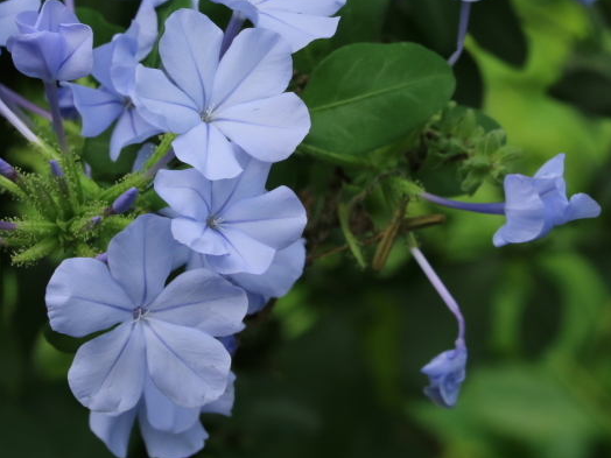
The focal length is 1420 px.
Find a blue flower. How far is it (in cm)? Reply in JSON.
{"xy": [145, 322], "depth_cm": 21.8}
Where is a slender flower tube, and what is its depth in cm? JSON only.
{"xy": [448, 359], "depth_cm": 23.4}
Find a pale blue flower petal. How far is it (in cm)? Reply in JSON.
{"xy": [202, 303], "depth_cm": 21.5}
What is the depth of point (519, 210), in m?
0.225
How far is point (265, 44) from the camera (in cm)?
22.1
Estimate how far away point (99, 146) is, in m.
0.247
